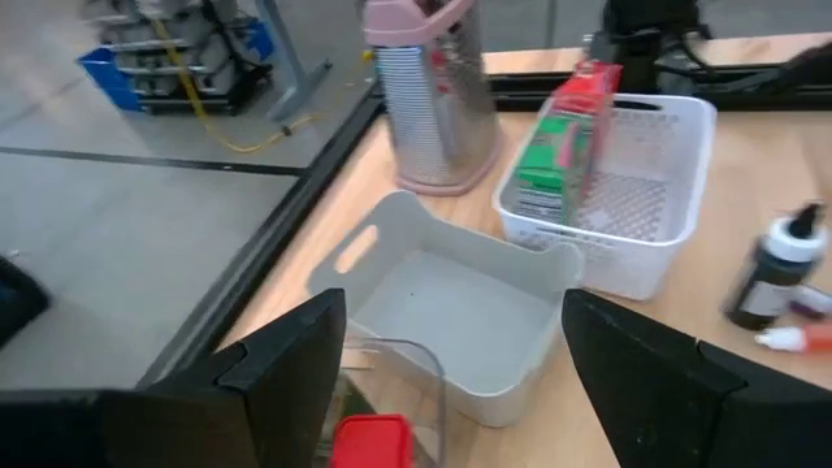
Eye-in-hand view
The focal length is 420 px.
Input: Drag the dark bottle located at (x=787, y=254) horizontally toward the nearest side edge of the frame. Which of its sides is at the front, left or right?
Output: right
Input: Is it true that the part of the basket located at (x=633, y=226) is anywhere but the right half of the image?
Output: no
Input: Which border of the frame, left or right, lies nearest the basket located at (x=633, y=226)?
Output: right
